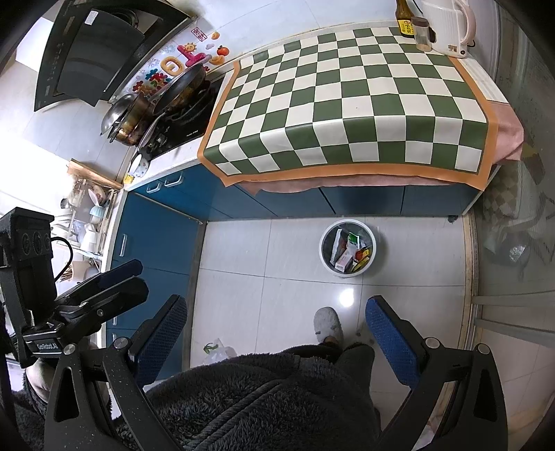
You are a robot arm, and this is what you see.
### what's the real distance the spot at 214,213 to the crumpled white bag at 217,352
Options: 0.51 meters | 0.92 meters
0.92 meters

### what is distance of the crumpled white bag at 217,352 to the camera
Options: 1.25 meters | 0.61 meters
1.25 meters

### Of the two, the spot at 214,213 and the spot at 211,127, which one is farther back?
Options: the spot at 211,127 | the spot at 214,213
the spot at 214,213

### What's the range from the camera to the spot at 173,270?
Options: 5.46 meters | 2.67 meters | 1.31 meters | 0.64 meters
1.31 meters

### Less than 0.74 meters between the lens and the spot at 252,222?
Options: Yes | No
No

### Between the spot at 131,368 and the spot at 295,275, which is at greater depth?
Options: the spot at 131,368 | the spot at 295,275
the spot at 295,275

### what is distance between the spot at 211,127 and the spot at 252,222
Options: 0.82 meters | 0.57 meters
0.82 meters

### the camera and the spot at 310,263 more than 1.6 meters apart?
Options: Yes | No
No

